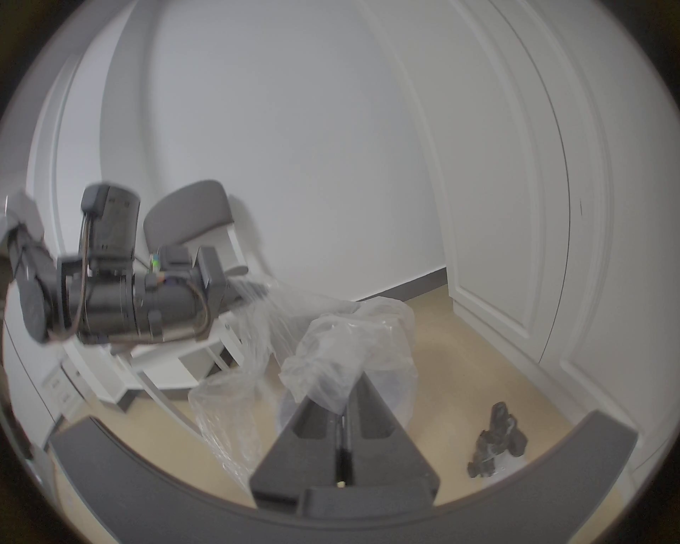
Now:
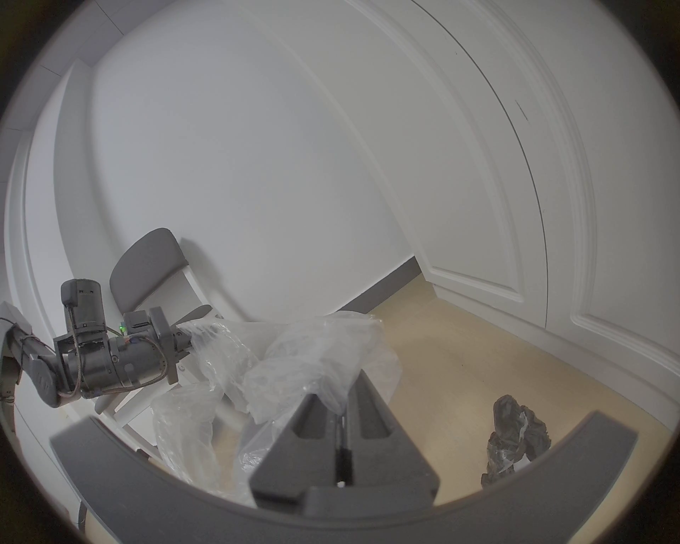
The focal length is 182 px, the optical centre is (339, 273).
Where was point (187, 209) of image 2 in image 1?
[242, 168]
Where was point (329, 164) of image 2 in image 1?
[390, 164]
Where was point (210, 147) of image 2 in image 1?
[279, 113]
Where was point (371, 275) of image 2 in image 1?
[399, 275]
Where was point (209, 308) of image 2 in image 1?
[246, 270]
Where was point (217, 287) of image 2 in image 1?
[255, 251]
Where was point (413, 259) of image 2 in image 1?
[443, 271]
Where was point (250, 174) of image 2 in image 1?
[314, 152]
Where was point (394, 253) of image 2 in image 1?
[424, 262]
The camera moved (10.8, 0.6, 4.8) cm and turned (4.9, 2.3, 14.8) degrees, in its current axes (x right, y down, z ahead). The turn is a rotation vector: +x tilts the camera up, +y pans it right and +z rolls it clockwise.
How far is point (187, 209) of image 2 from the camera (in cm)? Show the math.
Same point in image 1: (242, 168)
Lens distortion: too large to triangulate
Depth by eye ≈ 56.8 cm
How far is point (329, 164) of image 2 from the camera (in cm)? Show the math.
Same point in image 1: (390, 164)
Lens distortion: too large to triangulate
Depth by eye ≈ 65.3 cm
